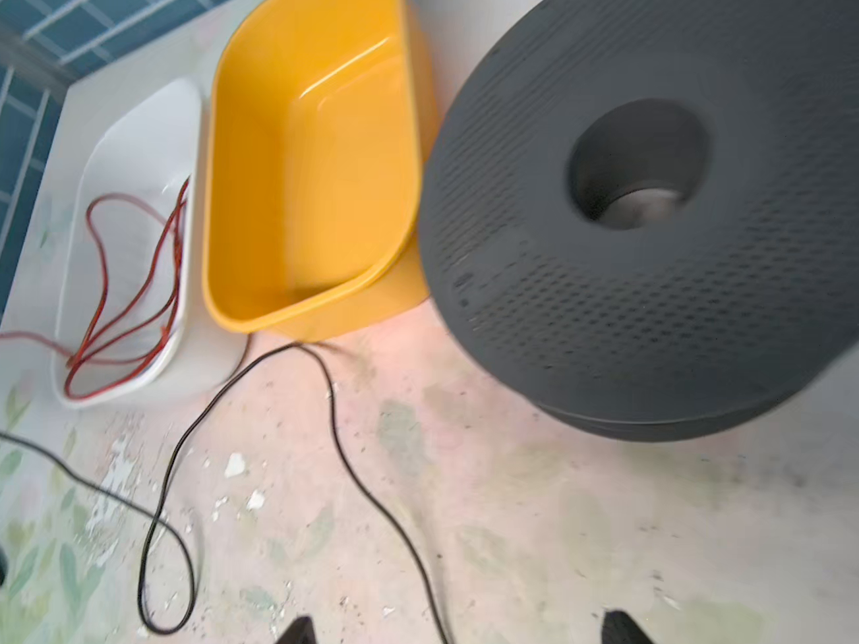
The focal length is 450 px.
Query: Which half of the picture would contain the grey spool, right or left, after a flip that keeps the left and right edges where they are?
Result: right
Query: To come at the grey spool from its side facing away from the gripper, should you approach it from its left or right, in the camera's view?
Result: right
